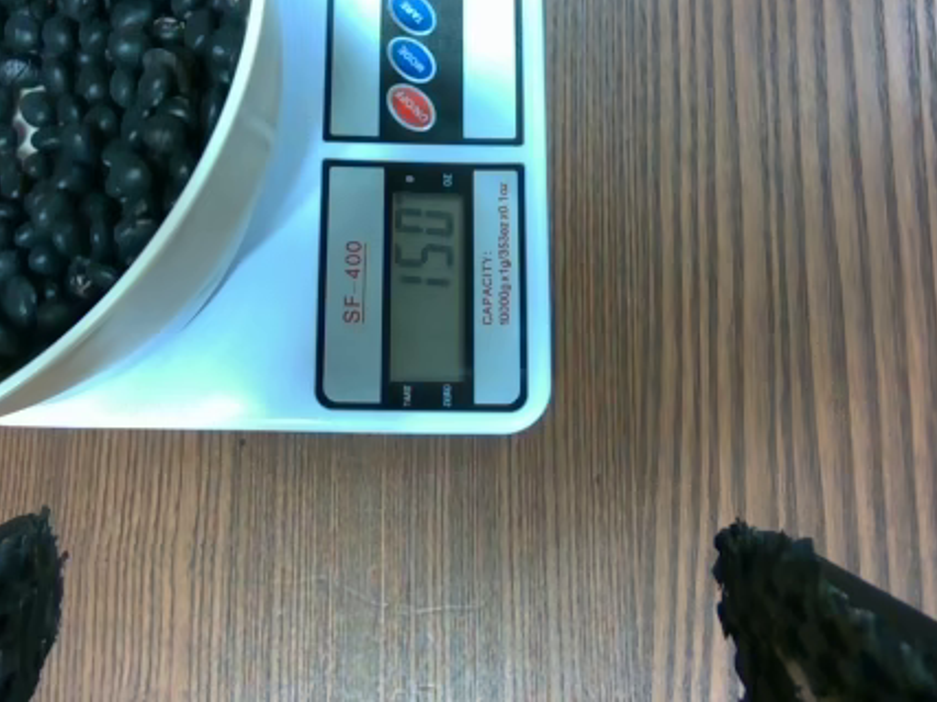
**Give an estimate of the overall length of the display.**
5.1 centimeters

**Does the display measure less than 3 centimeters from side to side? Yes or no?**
yes

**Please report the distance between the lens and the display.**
19.5 centimeters

